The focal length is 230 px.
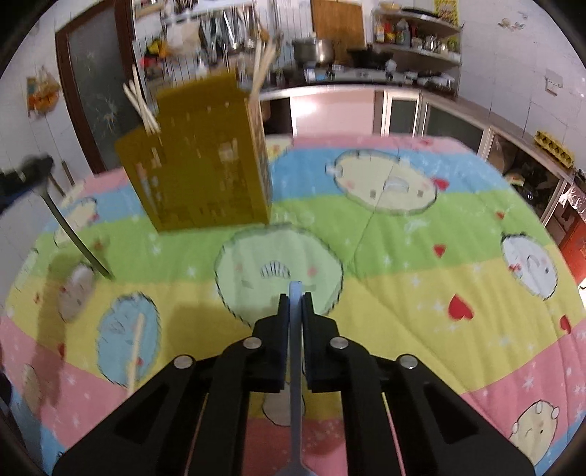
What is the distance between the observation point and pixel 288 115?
99.9 cm

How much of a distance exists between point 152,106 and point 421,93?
1766 millimetres

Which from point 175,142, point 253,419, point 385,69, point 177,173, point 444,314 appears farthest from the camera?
point 385,69

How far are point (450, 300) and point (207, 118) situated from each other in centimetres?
25.7

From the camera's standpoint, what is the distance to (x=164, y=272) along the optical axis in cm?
20.6

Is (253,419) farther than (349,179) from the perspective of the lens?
No

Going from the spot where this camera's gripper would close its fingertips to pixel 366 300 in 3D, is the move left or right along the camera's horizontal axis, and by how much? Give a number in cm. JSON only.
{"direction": "right", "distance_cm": 5.7}

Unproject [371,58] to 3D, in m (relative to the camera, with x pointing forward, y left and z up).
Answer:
(0.982, -0.476, 1.111)

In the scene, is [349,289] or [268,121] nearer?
[349,289]

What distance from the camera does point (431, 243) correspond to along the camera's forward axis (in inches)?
7.69

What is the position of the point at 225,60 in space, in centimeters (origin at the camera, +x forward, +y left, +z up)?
(102.0, 42.1, 110.8)

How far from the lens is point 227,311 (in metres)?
0.174

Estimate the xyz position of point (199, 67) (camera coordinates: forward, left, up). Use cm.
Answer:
(100.9, 59.3, 107.7)

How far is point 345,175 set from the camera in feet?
0.945

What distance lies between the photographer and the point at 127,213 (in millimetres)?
288

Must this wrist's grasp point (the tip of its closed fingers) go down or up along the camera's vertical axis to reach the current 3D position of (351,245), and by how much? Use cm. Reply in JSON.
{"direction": "up", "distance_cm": 3.2}

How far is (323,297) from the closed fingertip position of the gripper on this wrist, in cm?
5.4

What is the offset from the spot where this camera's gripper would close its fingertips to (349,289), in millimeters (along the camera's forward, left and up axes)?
(50, -45, -4)

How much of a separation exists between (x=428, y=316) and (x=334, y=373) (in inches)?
5.05

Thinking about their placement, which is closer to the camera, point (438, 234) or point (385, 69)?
point (438, 234)

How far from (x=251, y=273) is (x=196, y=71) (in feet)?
4.872

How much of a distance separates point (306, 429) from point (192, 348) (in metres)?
0.105

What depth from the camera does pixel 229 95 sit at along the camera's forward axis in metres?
0.207

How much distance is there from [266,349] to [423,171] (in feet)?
1.061

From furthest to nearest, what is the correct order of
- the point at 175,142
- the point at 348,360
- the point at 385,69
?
the point at 385,69 → the point at 175,142 → the point at 348,360

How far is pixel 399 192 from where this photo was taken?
0.831 ft

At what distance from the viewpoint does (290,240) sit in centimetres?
22.0
